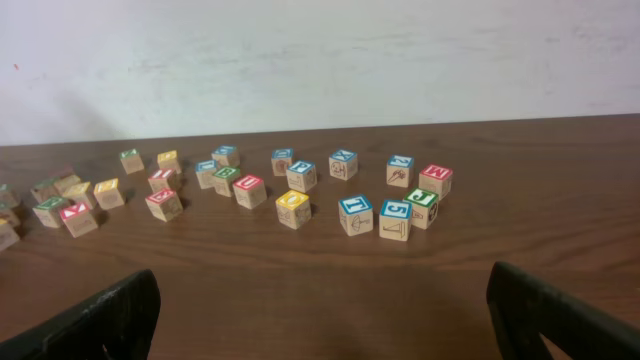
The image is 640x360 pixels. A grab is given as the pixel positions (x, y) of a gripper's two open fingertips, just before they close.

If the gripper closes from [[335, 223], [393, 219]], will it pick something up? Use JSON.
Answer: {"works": false, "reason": "blocked"}

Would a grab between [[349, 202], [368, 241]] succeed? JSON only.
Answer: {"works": true}

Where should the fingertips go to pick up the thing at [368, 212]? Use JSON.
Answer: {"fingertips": [[335, 208], [370, 241]]}

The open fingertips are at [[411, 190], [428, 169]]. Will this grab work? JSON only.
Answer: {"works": false, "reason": "slips"}

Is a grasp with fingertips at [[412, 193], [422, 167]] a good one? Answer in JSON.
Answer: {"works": false, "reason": "blocked"}

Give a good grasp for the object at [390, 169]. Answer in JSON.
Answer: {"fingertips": [[376, 174], [424, 176]]}

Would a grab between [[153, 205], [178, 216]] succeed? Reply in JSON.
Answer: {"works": true}

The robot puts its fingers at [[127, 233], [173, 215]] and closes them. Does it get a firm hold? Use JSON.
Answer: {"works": false, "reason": "finger_hits_object"}

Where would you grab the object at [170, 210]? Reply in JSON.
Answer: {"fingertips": [[144, 218], [187, 201]]}

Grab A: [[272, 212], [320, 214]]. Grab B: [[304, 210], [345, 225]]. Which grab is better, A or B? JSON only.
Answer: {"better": "A", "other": "finger_hits_object"}

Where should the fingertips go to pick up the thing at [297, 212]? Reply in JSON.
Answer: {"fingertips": [[269, 214], [322, 213]]}

